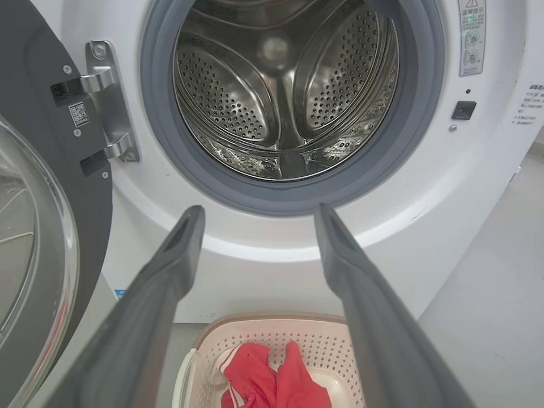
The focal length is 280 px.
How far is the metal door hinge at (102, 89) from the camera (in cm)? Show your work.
True size ≈ 12.8 cm
Opposite edges: (91, 41), (120, 159)
Size in pixels = √((120 − 91)² + (159 − 41)²) = 122 px
Depth = focal length × true size / size in pixels = 280 × 12.8 / 122 = 29.4 cm
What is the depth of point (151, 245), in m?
0.441
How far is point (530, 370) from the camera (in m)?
0.545
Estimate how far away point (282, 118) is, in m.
0.754
